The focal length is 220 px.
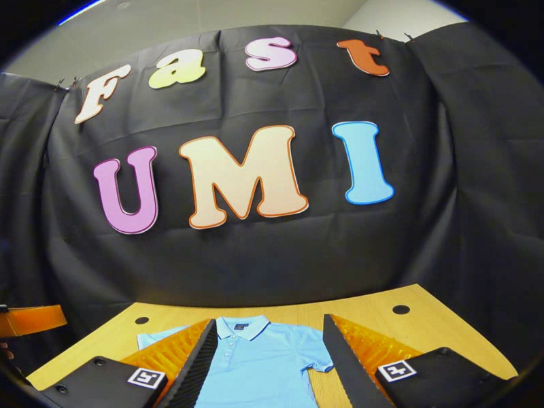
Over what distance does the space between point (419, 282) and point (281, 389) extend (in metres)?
0.684

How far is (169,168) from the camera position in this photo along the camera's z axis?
0.640 metres

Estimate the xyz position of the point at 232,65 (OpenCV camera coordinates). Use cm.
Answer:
(-14.2, -60.4, 66.0)

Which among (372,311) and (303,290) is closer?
(372,311)

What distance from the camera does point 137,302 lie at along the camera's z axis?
657 mm

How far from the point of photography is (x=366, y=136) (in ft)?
2.156

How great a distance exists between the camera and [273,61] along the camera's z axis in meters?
0.663

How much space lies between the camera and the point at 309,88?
2.167 ft

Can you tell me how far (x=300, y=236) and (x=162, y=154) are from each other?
21.41 inches

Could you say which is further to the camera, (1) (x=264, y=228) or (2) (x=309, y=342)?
(1) (x=264, y=228)

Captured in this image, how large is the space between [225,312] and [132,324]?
13.09 inches

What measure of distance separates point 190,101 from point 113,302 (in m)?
0.914

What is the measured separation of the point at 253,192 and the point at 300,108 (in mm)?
357

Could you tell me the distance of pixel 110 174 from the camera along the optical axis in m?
0.608

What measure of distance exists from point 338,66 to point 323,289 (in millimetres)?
938

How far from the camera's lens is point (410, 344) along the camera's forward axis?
32.4 centimetres

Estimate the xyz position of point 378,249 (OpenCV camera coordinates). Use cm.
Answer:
(35.8, 16.4, 65.2)

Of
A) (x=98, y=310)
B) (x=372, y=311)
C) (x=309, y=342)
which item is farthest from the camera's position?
(x=98, y=310)

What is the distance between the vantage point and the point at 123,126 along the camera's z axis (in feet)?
2.043

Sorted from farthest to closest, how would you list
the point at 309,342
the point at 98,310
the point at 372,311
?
the point at 98,310, the point at 372,311, the point at 309,342

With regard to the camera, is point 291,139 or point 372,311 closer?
point 372,311

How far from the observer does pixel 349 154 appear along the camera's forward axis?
0.656 metres

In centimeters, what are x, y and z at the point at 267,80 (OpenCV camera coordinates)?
(-1.3, -50.2, 66.0)
